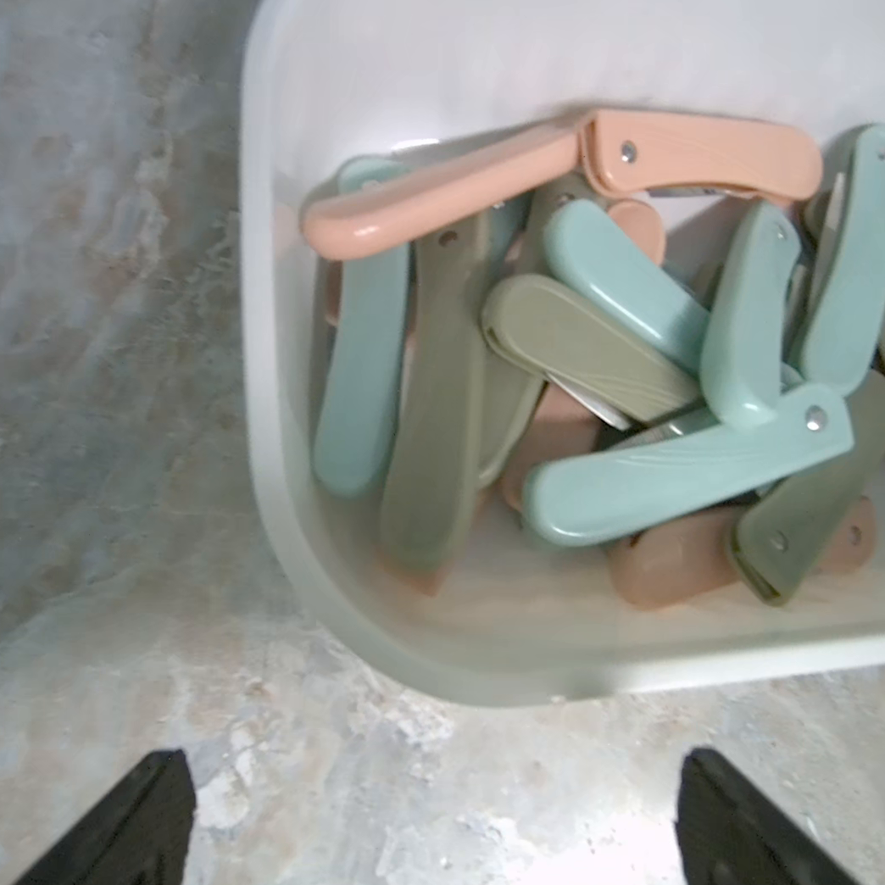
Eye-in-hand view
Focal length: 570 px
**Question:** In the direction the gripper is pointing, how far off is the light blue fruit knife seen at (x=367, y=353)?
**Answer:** About 3.7in, forward only.

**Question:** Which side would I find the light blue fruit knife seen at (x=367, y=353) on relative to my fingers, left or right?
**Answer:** Going by the photo, left.

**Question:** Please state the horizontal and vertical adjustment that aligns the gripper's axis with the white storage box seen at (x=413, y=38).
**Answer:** The gripper should go 0.2in left and 4.4in up.

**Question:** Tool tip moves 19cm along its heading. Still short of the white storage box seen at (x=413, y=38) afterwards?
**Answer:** no

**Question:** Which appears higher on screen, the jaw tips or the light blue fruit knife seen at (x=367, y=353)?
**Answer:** The light blue fruit knife seen at (x=367, y=353) is higher in the shot.

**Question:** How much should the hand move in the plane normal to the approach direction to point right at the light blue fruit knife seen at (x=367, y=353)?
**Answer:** Move the gripper 0.7in left and 1.5in up.

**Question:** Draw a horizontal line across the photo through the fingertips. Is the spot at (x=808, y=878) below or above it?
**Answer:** The spot at (x=808, y=878) appears below the fingertips in the photo.

